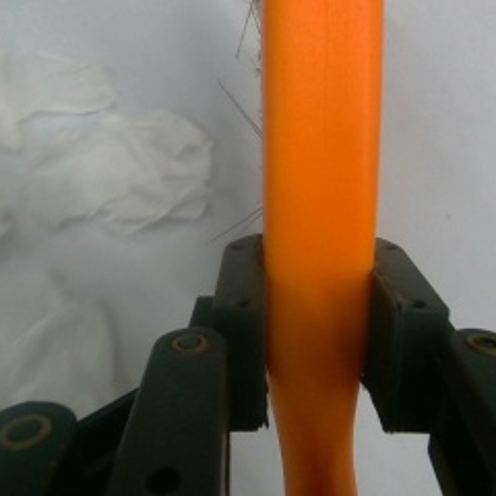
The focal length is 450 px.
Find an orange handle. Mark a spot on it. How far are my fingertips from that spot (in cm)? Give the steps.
Where the fingertips would meet: at (305, 282), depth ~ 11.2 cm
Orange handle: at (321, 34), depth ~ 7.8 cm
Forward = object depth - fingertip depth = 7.8 - 11.2 = -3.4 cm
Right of the fingertips ~ 0.0 cm
Down from the fingertips ~ -4.6 cm
Distance = sqrt(forward**2 + right**2 + down**2) = sqrt((-3.4)**2 + 0.0**2 + (-4.6)**2) = 5.7 cm
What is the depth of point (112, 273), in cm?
17.1
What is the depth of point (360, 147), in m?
0.082
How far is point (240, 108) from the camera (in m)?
0.186
